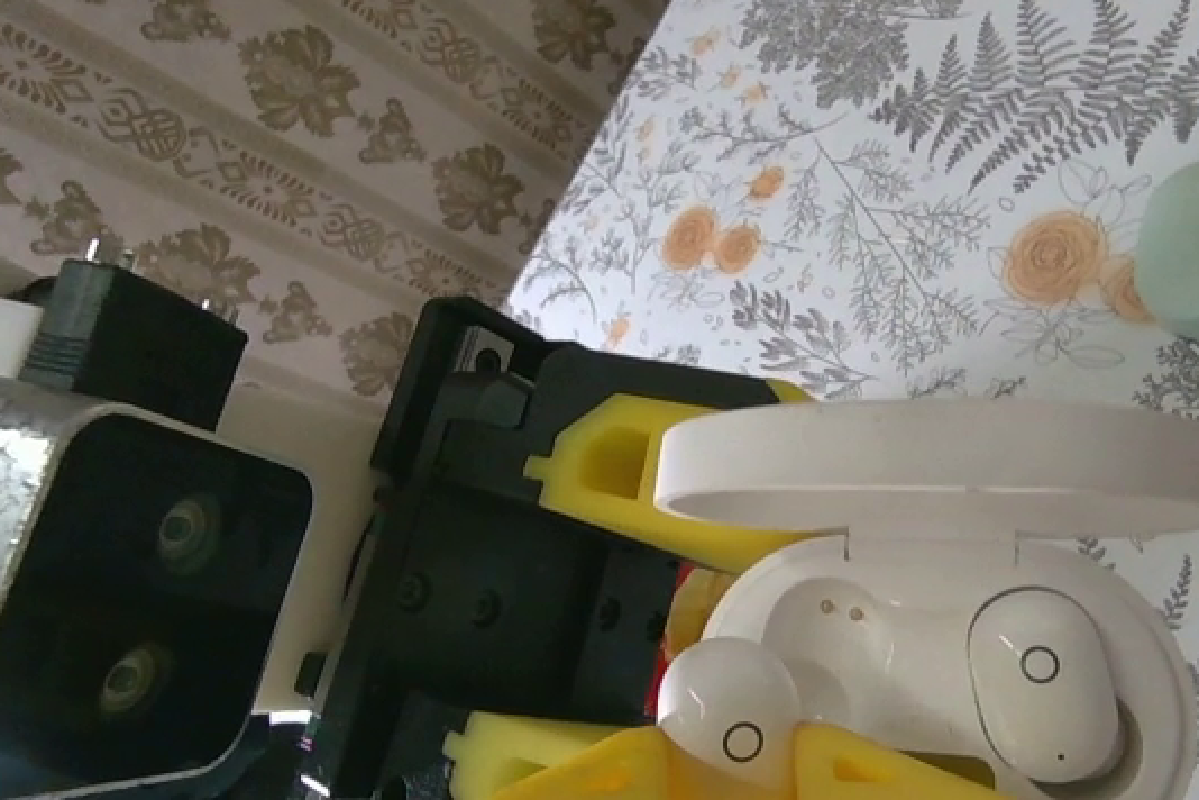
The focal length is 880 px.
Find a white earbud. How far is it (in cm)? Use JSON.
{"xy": [728, 715], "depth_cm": 8.7}
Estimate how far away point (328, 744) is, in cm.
13.4
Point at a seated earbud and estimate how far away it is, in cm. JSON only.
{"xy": [1042, 688], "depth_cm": 9.6}
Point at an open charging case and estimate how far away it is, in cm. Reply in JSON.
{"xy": [892, 587], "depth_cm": 10.6}
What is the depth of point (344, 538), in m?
0.147
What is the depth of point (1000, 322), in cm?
35.7
